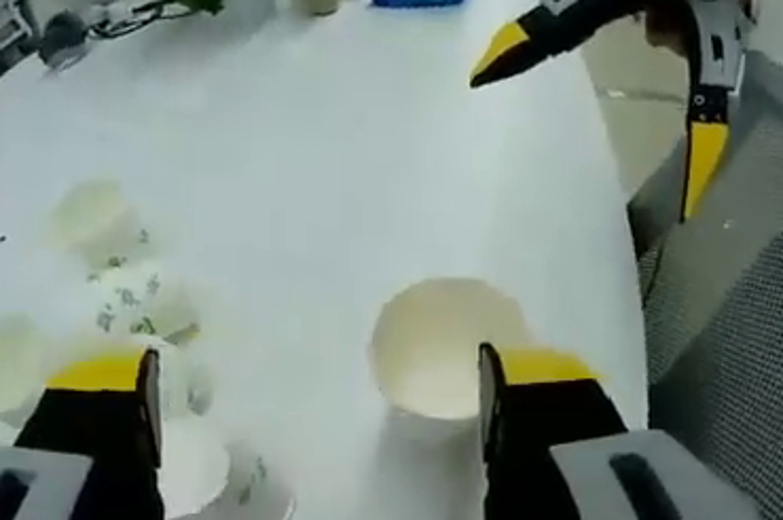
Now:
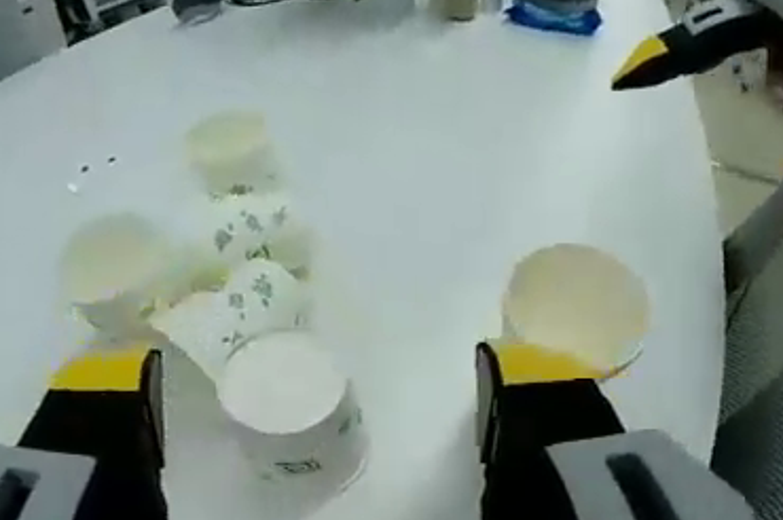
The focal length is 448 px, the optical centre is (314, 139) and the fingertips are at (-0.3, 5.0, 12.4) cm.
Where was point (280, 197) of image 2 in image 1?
[152, 263]
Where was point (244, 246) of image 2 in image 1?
[127, 321]
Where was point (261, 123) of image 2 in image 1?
[119, 189]
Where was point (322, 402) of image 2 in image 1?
[213, 484]
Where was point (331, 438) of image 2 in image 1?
[234, 508]
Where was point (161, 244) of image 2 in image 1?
[48, 341]
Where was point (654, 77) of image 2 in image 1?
[520, 64]
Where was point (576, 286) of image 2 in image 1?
[448, 323]
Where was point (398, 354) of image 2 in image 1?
[297, 398]
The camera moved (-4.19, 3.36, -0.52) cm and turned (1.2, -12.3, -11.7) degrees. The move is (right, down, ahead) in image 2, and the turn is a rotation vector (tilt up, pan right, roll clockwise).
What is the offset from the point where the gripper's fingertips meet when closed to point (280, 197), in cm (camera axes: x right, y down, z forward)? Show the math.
In image 1: (152, 263)
Lens distortion: too large to triangulate
Depth ≈ 30.8 cm
Right of the camera = (x − centre x) × depth / focal length = (280 − 314) × 30.8 / 448 = -2.3 cm
Down from the camera = (y − centre y) × depth / focal length = (197 − 139) × 30.8 / 448 = 4.0 cm
From the fingertips = (right, down, depth) − fingertips = (-2.3, 4.0, 30.8) − (-0.3, 5.0, 12.4) = (-2.0, -1.0, 18.4) cm
Between the fingers? no
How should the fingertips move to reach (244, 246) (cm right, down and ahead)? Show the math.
In image 1: (127, 321)
Lens distortion: too large to triangulate
Depth ≈ 27.7 cm
Right of the camera ≈ -4.5 cm
Down from the camera ≈ 6.8 cm
From the fingertips = (right, down, depth) − fingertips = (-4.5, 6.8, 27.7) − (-0.3, 5.0, 12.4) = (-4.2, 1.8, 15.3) cm
Between the fingers? no
